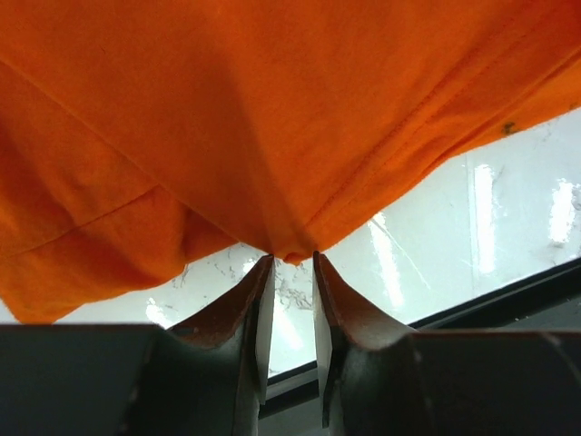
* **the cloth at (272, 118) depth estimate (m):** 0.12
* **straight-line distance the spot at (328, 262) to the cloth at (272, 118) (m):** 0.06
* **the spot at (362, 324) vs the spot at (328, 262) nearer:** spot at (362, 324)
